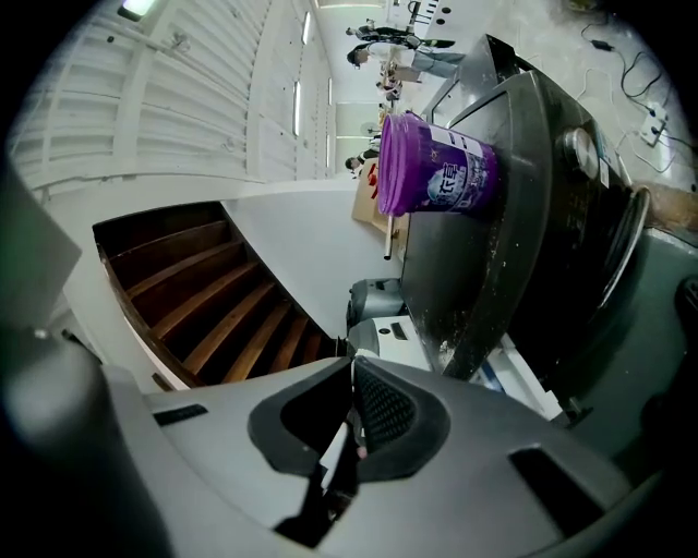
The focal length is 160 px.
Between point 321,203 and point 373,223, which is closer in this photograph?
point 373,223

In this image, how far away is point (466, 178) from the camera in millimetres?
178

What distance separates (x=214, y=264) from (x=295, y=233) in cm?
78.8

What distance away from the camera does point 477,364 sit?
0.700 ft

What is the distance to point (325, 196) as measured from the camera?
4.788ft

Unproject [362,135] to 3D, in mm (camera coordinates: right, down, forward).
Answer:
(280, -4404, 4188)

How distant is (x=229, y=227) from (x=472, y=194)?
77.97 inches

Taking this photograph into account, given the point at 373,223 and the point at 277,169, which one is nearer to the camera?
the point at 373,223

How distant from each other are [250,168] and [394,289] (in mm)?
2433

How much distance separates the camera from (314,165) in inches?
153.57

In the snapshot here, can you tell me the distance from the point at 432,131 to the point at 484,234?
0.563 feet

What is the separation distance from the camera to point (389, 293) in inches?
49.59

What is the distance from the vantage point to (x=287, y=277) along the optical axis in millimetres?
1711

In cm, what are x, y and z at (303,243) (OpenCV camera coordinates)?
(-49.7, -34.2, 159.4)

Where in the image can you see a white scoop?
(335,449)

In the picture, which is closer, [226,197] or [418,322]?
[418,322]

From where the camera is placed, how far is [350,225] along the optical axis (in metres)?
1.546

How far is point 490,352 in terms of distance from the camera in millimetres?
191
